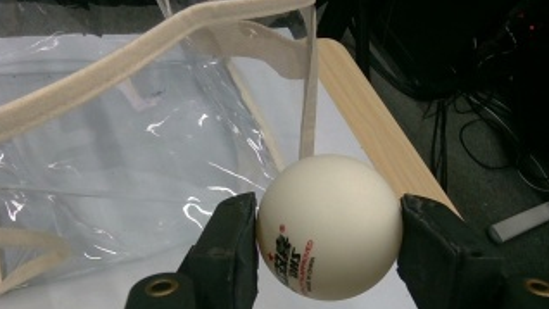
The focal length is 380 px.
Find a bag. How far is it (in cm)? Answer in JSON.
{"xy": [119, 121], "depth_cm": 34.6}
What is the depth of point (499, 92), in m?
1.759
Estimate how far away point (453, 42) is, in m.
1.368
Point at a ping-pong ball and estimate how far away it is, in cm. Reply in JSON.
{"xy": [330, 223], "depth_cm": 8.3}
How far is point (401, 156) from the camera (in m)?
0.466
